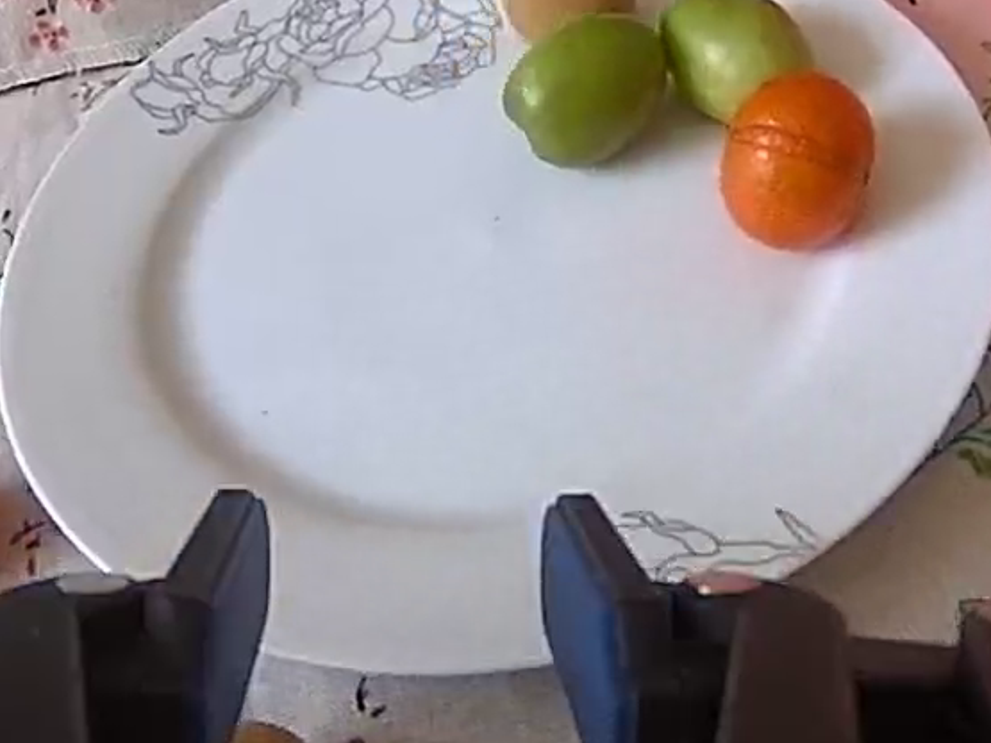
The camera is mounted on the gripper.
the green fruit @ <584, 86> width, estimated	0.034 m
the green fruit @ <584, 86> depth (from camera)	0.269 m
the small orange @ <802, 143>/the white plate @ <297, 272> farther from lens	the white plate
